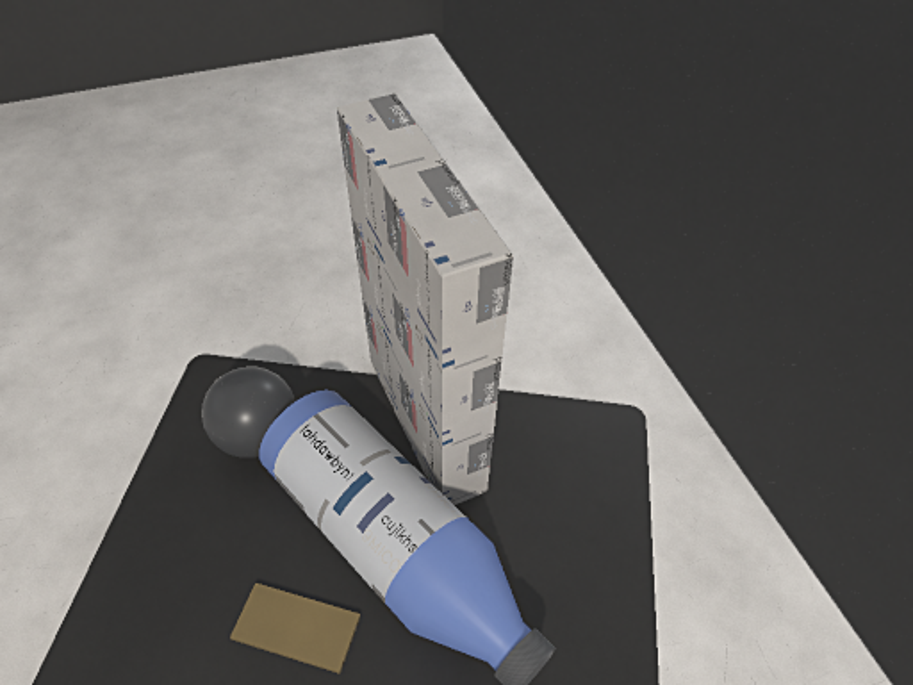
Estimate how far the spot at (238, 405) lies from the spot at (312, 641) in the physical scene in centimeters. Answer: 13.7cm.
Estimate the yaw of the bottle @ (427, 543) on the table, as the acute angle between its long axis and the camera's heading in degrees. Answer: 45°.
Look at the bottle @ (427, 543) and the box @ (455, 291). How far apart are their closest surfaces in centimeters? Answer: 0.4cm.
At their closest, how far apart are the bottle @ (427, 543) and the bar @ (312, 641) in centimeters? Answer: 1.8cm.
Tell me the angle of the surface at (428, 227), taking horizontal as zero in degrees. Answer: 0°.
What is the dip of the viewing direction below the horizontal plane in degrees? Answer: 51°.
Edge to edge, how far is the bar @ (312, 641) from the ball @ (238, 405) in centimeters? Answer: 7.4cm.
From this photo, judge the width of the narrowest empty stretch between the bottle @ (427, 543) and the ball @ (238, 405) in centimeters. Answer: 0.7cm.
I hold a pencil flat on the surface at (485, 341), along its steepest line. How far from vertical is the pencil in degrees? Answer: 0°.
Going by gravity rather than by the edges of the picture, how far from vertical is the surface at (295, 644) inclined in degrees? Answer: 89°.
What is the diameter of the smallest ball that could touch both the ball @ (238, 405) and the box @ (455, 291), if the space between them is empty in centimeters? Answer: 6.0cm.
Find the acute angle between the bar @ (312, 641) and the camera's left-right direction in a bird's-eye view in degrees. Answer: 16°.
